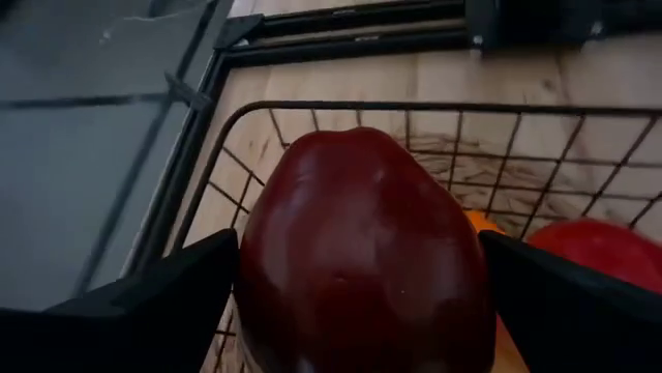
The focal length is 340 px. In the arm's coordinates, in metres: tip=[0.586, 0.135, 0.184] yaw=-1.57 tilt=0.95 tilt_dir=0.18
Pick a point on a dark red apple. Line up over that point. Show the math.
Dark red apple: at (362, 254)
Going straight down, the gripper lands at: (364, 248)
Offset right in the picture ≈ 0.004 m
Offset up in the picture ≈ -0.013 m
Picture right, in the arm's axes = (cos(yaw), sin(yaw)) = (cos(-1.57), sin(-1.57)) = (0.001, -1.000)
Picture up, in the arm's axes = (-sin(yaw), cos(yaw)) = (1.000, 0.001)
Move = offset right * picture right + offset up * picture up = 0.004 * (0.001, -1.000) + (-0.013) * (1.000, 0.001) = (-0.013, -0.004) m
Goal = tip + move = (0.586, 0.135) + (-0.013, -0.004) = (0.573, 0.131) m
Length of the move = sqrt((-0.013)^2 + (-0.004)^2) = 0.014 m
Lined up to begin with (within 0.02 m)? 0.014 < 0.02, so yes
